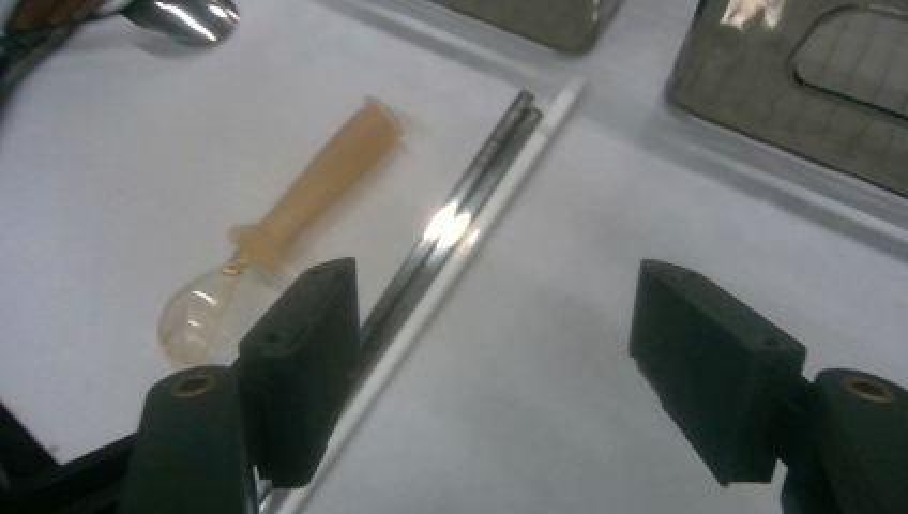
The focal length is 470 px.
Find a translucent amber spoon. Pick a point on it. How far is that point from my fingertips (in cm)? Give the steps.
Where the fingertips would meet: at (490, 284), depth ≈ 11.2 cm
Translucent amber spoon: at (365, 140), depth ≈ 18.5 cm
Ahead = object depth - fingertip depth = 18.5 - 11.2 = 7.3 cm
Right of the fingertips ≈ -4.4 cm
Down from the fingertips ≈ -5.3 cm
Distance = √(ahead² + right² + down²) = √(7.3² + (-4.4)² + (-5.3)²) = 10.0 cm
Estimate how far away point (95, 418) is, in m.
0.170
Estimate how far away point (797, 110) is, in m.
0.158
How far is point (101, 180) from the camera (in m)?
0.210
